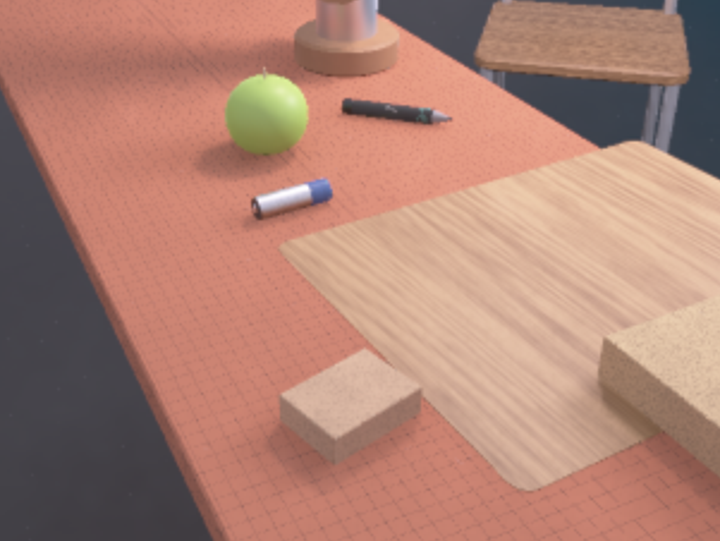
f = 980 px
> What's the z-distance of the spot at (328, 56) from the camera (millimetres)? No need to be exact. Write numbers in words.
one thousand one hundred one millimetres
> Please report the distance between the lens and the marker at (393, 111). Report lengths in millimetres. No need to be exact. Write numbers in words.
one thousand five millimetres
> Could you check if the spot at (1, 353) is closer to the camera than 4100 millimetres?
yes
> So is the box at (350, 405) further from the camera than 400 millimetres, would you say?
yes
> Looking at this photo, would you say the battery at (290, 199) is nearer to the camera than the spot at (357, 377)?
no
> Distance between the spot at (403, 116) and the battery at (290, 199) please
Report lengths in millimetres. No need to be exact. Write numbers in words.
two hundred nineteen millimetres
> Looking at this photo, what's the depth of the spot at (15, 463) (millimetres)? No need to be exact. Write numbers in words.
one thousand six hundred eighty-two millimetres
